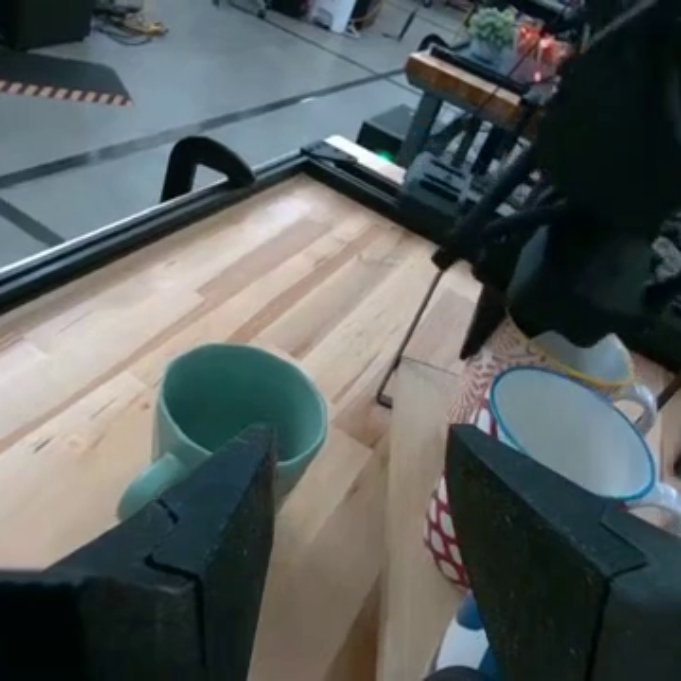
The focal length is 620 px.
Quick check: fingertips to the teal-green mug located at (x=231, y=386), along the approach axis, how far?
About 23.1 cm, forward only.
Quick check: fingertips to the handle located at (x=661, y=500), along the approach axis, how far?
About 14.7 cm, forward only.
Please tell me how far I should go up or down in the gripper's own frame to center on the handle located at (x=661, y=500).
It's 11.0 cm down in the gripper's frame.
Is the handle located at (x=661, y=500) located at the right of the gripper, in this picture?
Yes
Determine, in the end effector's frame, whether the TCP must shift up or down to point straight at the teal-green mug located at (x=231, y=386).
Move the gripper down.
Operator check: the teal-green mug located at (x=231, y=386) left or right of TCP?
Confirmed: left.
